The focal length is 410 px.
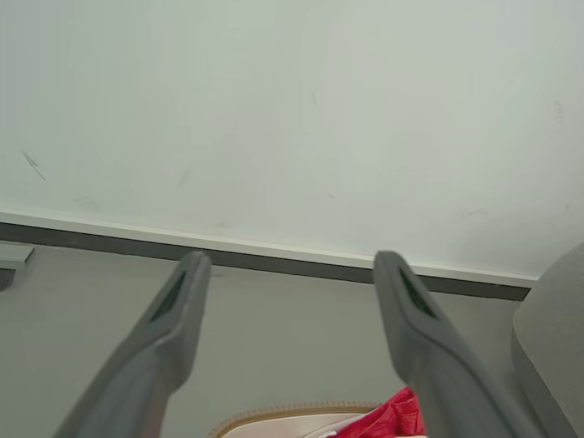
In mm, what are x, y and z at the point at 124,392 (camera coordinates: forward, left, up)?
(66, 28, -29)

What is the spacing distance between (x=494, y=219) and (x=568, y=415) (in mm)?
389

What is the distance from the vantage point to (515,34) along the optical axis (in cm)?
65.0

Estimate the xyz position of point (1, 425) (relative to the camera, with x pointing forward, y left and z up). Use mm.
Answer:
(499, 379, -270)

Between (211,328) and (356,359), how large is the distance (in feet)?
0.855

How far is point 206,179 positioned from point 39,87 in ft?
1.007

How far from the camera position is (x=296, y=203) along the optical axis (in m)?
0.788

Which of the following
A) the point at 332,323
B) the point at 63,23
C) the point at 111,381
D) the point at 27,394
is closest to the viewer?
the point at 111,381

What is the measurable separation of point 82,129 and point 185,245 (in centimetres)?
27.8

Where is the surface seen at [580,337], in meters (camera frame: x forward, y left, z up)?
(0.560, -0.401, -0.165)

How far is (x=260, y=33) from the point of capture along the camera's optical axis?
2.063 feet

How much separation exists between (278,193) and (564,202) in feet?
1.879

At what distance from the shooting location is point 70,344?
621mm

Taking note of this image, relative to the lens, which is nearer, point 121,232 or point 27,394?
point 27,394

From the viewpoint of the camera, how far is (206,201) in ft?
2.536

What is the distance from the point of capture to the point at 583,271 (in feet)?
1.922

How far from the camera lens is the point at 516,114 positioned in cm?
71.9

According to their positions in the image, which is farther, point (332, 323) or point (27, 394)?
point (332, 323)

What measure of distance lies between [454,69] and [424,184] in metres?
0.208

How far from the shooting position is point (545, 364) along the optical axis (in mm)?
610

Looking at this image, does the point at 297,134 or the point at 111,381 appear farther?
the point at 297,134

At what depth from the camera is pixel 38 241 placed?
78.0cm

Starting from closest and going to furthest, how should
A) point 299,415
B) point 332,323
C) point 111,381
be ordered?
point 111,381 < point 299,415 < point 332,323
